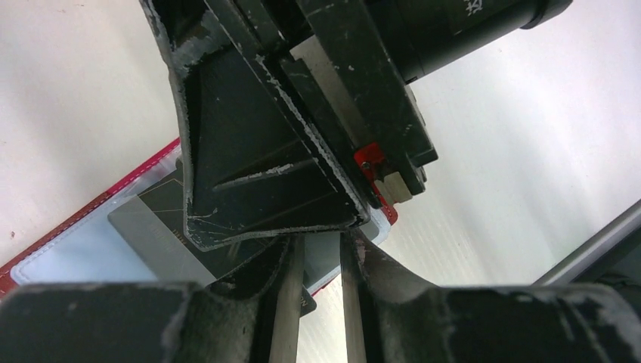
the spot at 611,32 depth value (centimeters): 22.3
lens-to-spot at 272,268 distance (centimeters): 8.6
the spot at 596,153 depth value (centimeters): 22.0
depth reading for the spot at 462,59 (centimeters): 19.3
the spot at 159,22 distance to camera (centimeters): 6.9
